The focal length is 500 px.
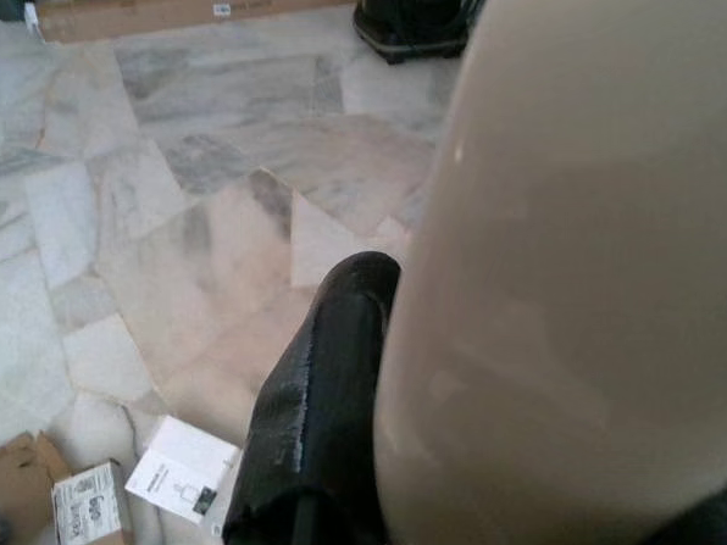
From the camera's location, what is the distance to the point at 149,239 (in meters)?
0.96

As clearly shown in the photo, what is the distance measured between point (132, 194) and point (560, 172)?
1.12 meters

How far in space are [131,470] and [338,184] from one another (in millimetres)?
645

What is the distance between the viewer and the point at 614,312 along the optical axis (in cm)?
5.3

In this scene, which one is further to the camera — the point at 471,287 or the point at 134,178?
the point at 134,178

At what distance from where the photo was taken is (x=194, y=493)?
0.67 metres

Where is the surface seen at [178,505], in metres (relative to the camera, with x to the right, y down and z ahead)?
(-0.248, 0.312, 0.661)

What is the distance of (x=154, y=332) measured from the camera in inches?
33.43

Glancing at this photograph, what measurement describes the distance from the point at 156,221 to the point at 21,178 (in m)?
0.35

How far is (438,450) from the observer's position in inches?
2.55

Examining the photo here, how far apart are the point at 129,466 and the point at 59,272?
0.42 m

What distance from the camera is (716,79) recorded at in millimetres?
47

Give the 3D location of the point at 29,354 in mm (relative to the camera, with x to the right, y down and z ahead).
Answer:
(-564, 138, 828)

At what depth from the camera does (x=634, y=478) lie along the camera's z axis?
61mm

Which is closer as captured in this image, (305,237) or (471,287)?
(471,287)

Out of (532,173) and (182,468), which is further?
(182,468)

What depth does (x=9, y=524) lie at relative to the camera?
652mm

